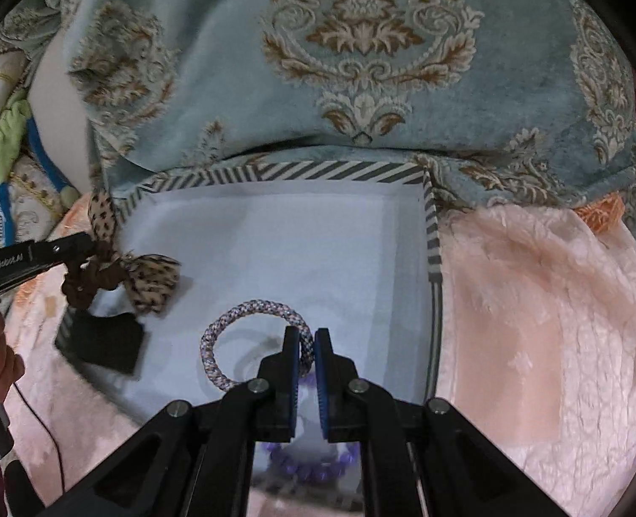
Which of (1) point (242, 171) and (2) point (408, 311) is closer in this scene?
(2) point (408, 311)

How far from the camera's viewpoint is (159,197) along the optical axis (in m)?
0.274

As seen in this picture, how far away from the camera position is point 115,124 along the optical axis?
0.231m

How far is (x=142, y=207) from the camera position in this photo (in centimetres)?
27.1

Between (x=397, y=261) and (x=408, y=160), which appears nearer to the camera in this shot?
(x=397, y=261)

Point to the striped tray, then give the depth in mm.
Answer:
(339, 171), 209 mm

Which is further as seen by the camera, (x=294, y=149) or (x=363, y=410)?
(x=294, y=149)

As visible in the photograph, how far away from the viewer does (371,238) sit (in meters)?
0.195

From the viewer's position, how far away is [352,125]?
207 mm

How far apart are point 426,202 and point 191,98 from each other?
0.922 ft

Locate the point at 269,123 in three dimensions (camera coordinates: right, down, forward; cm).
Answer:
(-4.5, -13.2, 22.5)

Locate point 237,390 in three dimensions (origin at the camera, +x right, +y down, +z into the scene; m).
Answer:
(-0.025, 0.042, 0.072)

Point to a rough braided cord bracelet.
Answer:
(246, 313)

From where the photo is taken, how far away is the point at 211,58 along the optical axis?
8.10 inches

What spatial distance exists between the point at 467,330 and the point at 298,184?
0.182 meters

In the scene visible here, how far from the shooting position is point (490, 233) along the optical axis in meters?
0.175

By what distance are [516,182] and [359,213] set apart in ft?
0.494

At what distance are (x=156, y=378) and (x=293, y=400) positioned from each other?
148mm

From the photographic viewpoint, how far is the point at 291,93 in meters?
0.204
